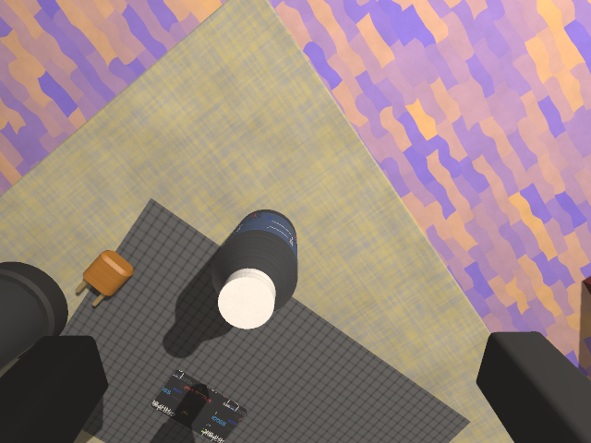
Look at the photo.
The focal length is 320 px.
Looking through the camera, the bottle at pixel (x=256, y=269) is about 18.0 cm away.
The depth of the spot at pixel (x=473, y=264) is 98.8 cm.
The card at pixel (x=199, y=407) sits 32.8 cm from the camera.
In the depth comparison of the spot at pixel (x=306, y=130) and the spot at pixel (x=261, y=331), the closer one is the spot at pixel (x=306, y=130).
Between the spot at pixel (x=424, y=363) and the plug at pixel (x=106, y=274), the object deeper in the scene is the spot at pixel (x=424, y=363).
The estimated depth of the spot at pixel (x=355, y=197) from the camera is 28.1 cm.
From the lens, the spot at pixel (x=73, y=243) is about 28.9 cm away.
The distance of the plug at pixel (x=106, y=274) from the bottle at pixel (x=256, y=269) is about 17.2 cm.
